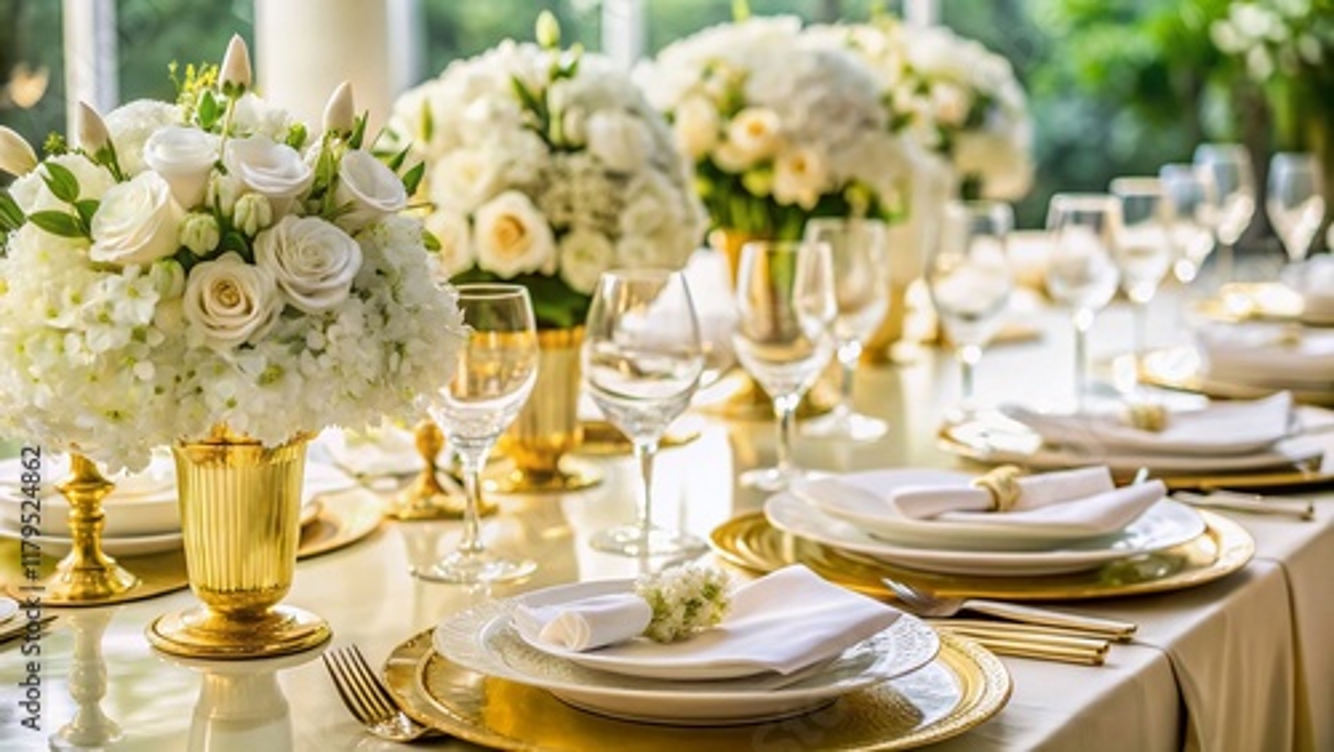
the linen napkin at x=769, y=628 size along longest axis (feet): 0.7
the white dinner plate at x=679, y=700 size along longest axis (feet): 0.8
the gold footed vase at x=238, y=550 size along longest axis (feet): 0.4
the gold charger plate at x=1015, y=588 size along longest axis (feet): 1.1
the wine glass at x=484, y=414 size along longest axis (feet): 0.6
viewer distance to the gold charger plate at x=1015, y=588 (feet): 6.2
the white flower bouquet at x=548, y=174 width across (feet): 0.8
